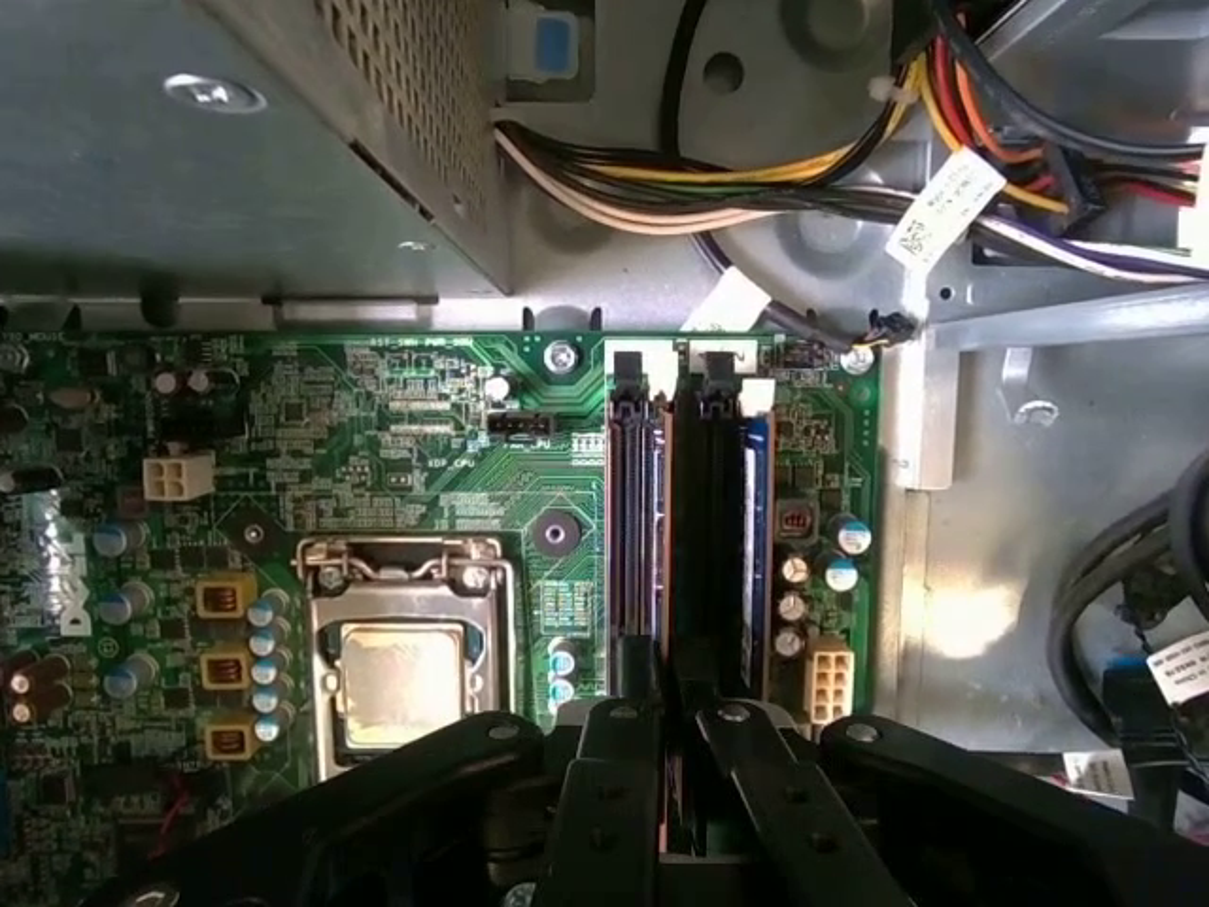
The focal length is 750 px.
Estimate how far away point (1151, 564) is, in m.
0.19
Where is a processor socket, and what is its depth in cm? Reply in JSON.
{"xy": [412, 615], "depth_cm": 18.3}
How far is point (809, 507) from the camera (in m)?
0.18
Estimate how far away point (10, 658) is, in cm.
18.4
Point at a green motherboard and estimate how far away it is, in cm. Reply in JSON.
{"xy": [216, 492], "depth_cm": 18.4}
